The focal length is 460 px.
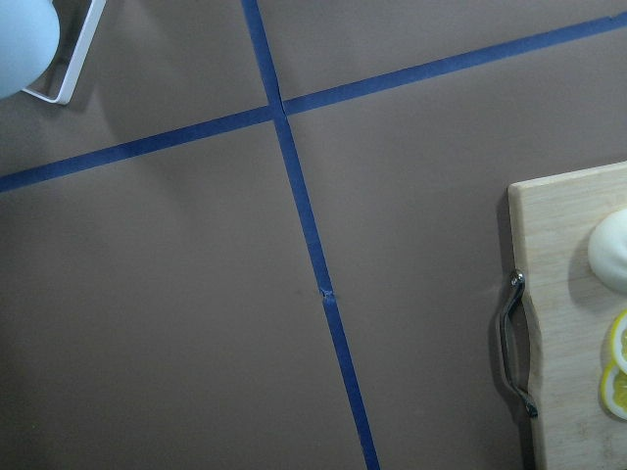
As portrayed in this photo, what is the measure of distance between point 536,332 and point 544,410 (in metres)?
0.064

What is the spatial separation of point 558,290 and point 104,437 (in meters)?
0.356

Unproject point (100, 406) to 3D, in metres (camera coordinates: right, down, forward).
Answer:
(-0.161, 0.127, 0.342)

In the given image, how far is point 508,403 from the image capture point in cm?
35.8

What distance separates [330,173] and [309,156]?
19 millimetres

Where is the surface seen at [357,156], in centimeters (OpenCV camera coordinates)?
(3.0, -5.7, 31.8)

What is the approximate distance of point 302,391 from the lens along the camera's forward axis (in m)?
0.348

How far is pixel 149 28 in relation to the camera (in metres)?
0.296

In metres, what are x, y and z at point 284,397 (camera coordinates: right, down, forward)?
(-0.022, 0.122, 0.348)

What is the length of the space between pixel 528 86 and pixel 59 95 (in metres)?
0.316

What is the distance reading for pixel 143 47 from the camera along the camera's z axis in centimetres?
29.8

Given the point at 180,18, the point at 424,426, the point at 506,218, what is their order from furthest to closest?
the point at 424,426 > the point at 506,218 > the point at 180,18

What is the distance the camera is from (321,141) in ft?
1.033

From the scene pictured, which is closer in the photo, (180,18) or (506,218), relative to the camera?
(180,18)

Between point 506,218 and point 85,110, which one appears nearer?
point 85,110

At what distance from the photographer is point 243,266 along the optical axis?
12.92 inches

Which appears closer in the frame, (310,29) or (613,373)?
(310,29)

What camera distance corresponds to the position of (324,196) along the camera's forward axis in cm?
32.2

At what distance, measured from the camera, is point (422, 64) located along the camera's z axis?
30.9 centimetres

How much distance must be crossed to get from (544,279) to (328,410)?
187 millimetres

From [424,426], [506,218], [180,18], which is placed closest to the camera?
[180,18]

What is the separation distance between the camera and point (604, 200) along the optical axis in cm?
31.6

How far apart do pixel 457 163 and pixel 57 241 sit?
0.286 m
